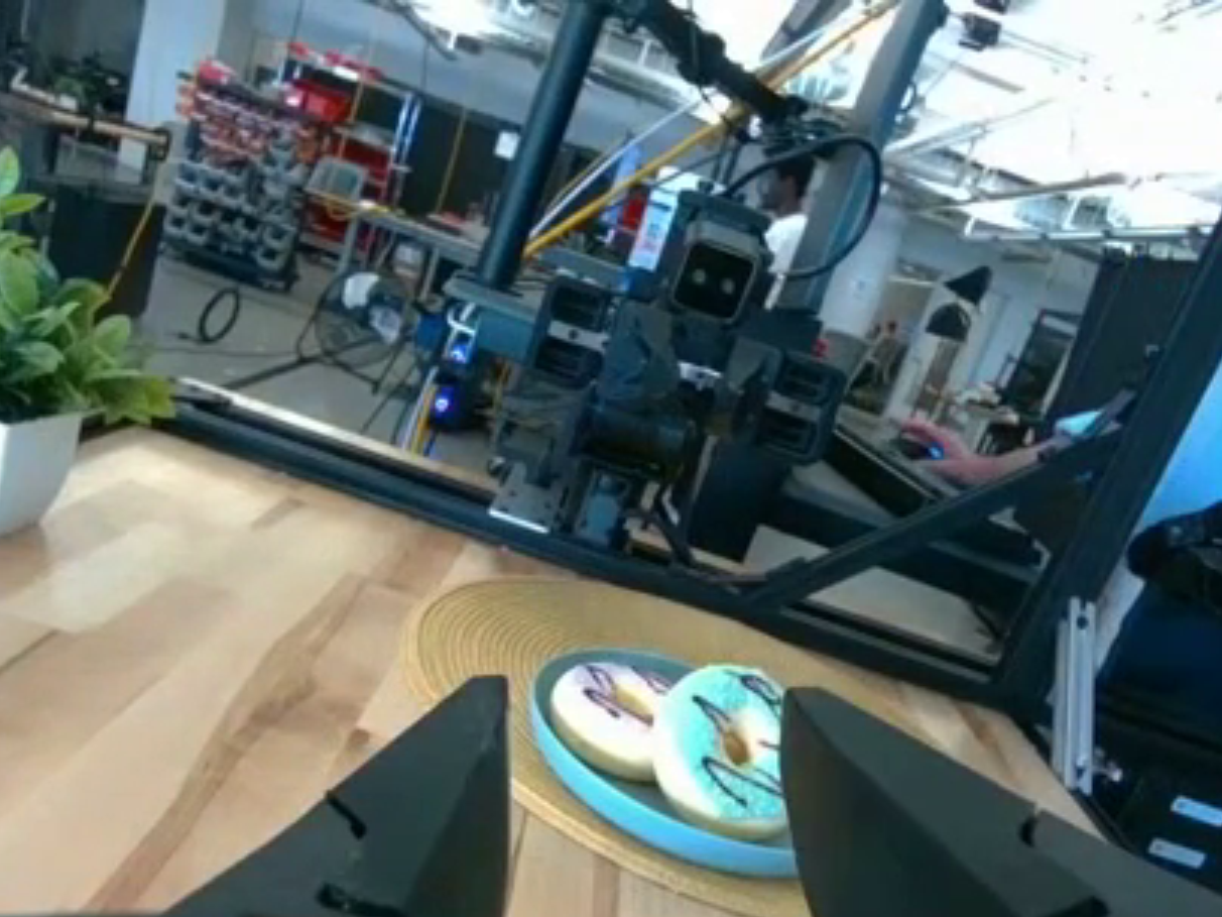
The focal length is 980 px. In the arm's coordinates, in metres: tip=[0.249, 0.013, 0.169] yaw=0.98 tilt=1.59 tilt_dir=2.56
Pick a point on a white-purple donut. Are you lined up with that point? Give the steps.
White-purple donut: pixel (606, 694)
Spot straight below the gripper: below the image
Offset right in the image ≈ 0.052 m
Offset up in the image ≈ 0.305 m
Image right, in the arm's axes = (cos(yaw), sin(yaw)) = (cos(0.98), sin(0.98)) = (0.557, 0.830)
Image up, in the arm's axes = (-sin(yaw), cos(yaw)) = (-0.830, 0.557)
Move = offset right * image right + offset up * image up = 0.052 * (0.557, 0.830) + 0.305 * (-0.830, 0.557) = (-0.224, 0.213) m
Target = tip + move = (0.249, 0.013) + (-0.224, 0.213) = (0.025, 0.226) m
Length of the move = sqrt((-0.224)^2 + 0.213^2) = 0.309 m
Lined up (within 0.02 m)? 0.309 >= 0.02, so no
